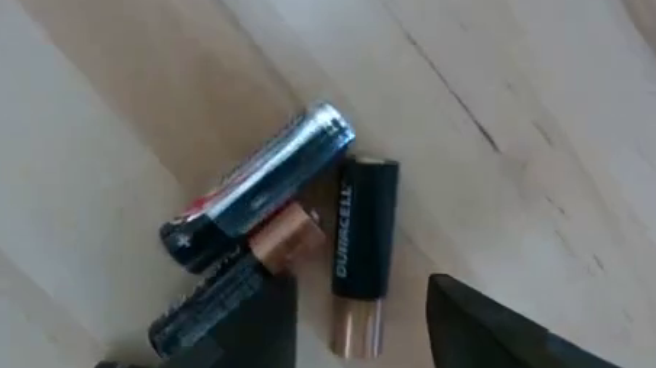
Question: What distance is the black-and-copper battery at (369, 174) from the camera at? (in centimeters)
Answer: 10.6 cm

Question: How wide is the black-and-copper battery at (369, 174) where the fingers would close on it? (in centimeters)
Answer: 1.4 cm

